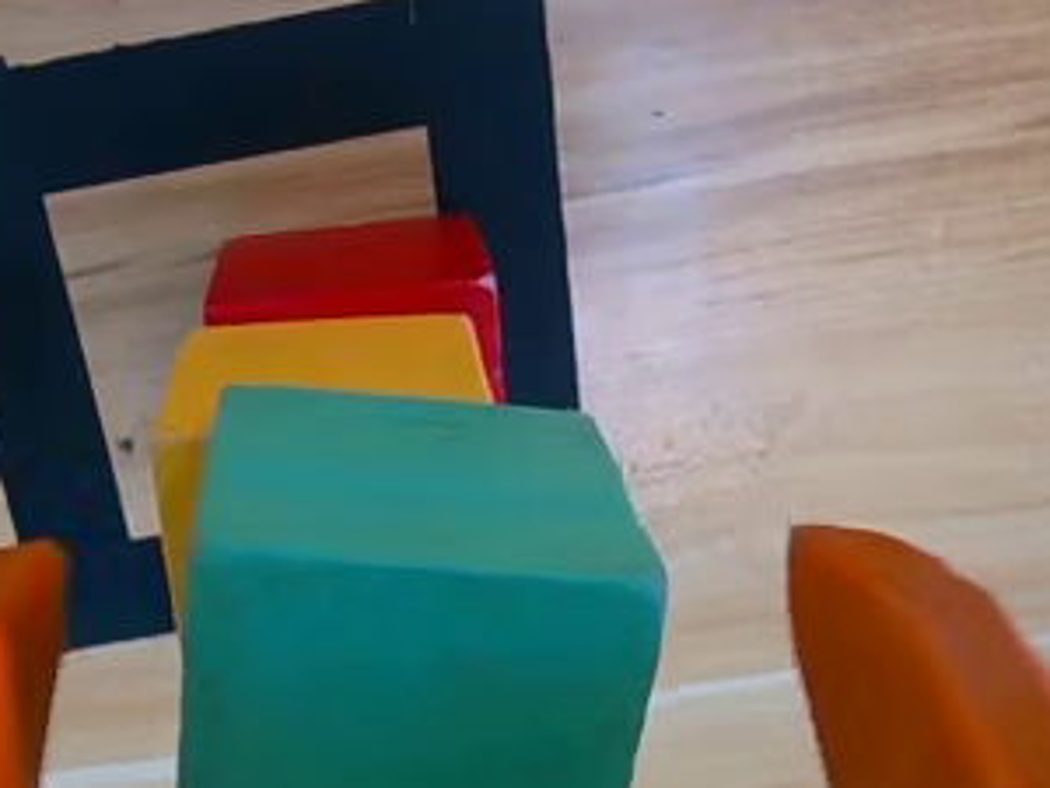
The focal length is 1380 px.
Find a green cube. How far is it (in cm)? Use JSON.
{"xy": [425, 597], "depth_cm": 10.5}
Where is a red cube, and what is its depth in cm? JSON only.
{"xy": [425, 264], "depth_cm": 19.6}
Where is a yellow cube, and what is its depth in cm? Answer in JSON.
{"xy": [400, 351], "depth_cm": 16.9}
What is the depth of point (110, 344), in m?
0.231
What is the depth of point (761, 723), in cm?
26.5
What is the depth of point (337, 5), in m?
0.208
